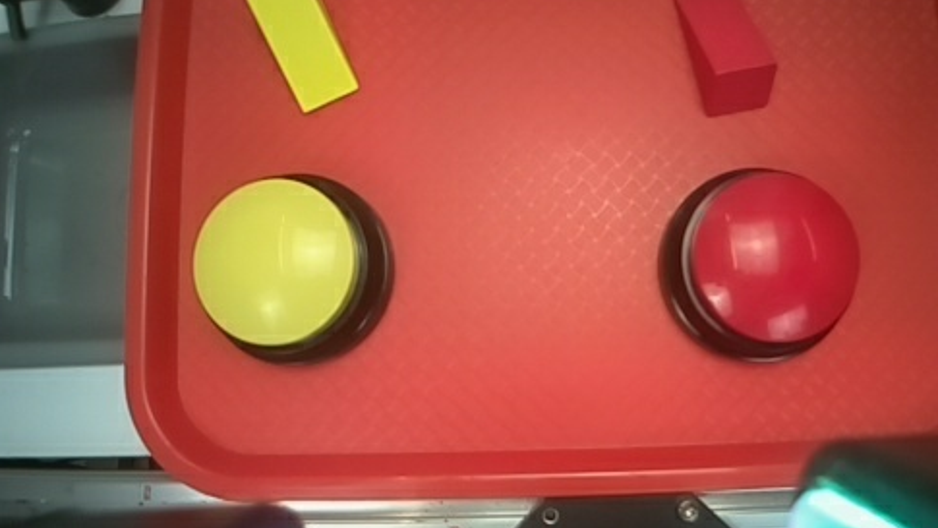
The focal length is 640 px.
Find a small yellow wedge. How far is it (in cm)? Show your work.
Location: (302, 39)
Endpoints: (273, 54), (332, 24)
Apparent size = √((332 - 273)² + (54 - 24)²) = 66 px
Actual size ≈ 3.1 cm
Depth = focal length · actual size / apparent size = 640 · 3.1 / 66 = 30.1 cm
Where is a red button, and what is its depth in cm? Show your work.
Location: (770, 258)
Endpoints: (706, 194), (830, 327)
Apparent size = √((830 - 706)² + (327 - 194)²) = 182 px
Actual size ≈ 7.9 cm
Depth = focal length · actual size / apparent size = 640 · 7.9 / 182 = 27.8 cm
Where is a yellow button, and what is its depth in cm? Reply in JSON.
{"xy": [279, 264], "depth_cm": 26.4}
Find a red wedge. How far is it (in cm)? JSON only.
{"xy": [728, 51], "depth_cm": 28.8}
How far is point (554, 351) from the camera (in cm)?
29.6
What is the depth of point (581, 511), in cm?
27.3
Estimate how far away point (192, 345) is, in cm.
29.4
